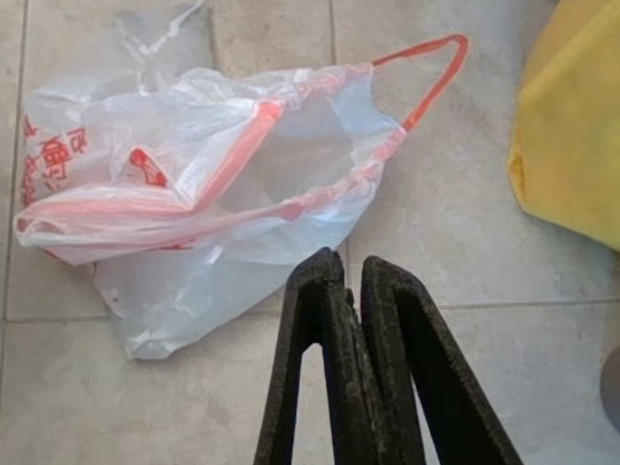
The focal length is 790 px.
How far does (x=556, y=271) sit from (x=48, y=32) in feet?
1.731

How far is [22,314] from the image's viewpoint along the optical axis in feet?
2.228

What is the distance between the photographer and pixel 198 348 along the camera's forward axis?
2.208 ft

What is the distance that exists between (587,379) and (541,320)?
0.063m

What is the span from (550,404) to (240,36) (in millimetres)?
445

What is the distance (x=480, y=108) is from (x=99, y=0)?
0.383 m

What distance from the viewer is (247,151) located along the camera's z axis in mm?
585

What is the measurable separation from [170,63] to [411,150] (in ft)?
0.758

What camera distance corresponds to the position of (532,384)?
0.673m

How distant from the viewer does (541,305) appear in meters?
0.700

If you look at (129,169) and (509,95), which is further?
(509,95)

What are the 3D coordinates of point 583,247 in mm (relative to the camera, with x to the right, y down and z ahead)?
(247, 15, 721)

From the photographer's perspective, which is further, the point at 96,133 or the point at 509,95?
the point at 509,95

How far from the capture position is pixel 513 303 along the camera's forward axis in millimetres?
699

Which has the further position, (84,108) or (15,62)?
(15,62)

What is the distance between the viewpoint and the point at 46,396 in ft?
2.144

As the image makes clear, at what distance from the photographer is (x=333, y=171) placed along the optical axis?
637 millimetres

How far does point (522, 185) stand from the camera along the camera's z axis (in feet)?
2.369

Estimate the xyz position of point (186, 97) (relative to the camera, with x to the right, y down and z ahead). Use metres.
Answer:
(-0.093, -0.099, 0.599)

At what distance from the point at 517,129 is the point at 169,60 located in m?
0.312

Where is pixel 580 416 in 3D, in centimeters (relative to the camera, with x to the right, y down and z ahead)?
(23.0, 15.7, 66.4)
